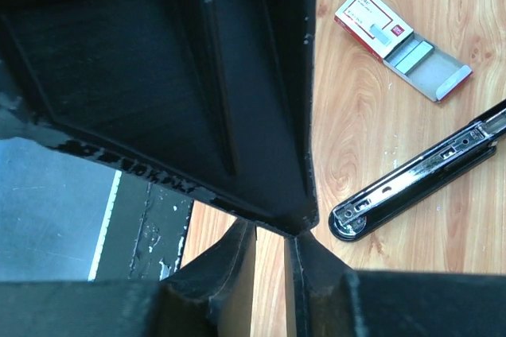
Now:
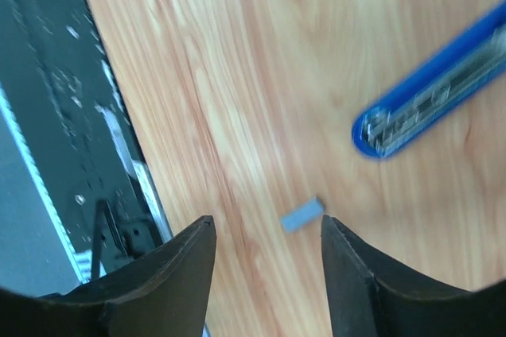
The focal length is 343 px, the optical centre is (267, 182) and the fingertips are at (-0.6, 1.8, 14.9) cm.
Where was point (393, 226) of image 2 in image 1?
out of view
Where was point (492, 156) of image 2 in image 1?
out of view
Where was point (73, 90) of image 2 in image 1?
[153, 241]
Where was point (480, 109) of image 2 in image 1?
out of view
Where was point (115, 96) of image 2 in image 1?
[177, 261]
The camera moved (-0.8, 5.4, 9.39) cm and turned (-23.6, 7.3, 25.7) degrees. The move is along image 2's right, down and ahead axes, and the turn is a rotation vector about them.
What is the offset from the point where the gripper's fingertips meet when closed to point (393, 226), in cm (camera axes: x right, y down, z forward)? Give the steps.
Match in image 1: out of view, so can't triangulate
Estimated depth ≈ 25.8 cm
Right of the camera = (x − centre x) × depth ÷ focal length = (393 − 267) × 25.8 ÷ 343 = 9.5 cm
Down from the camera = (y − centre y) × depth ÷ focal length = (226 − 182) × 25.8 ÷ 343 = 3.3 cm
Offset = (right, down, depth) − fingertips = (9.5, 3.3, 25.8) − (-0.6, 1.8, 14.9) = (10.1, 1.5, 10.9) cm
Between the fingers? no
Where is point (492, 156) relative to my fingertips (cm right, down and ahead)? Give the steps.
Match in image 1: out of view, so can't triangulate
Estimated depth ≈ 22.5 cm
Right of the camera = (x − centre x) × depth ÷ focal length = (492 − 267) × 22.5 ÷ 343 = 14.8 cm
Down from the camera = (y − centre y) × depth ÷ focal length = (156 − 182) × 22.5 ÷ 343 = -1.7 cm
Offset = (right, down, depth) − fingertips = (14.8, -1.7, 22.5) − (-0.6, 1.8, 14.9) = (15.4, -3.5, 7.6) cm
Between the fingers? no
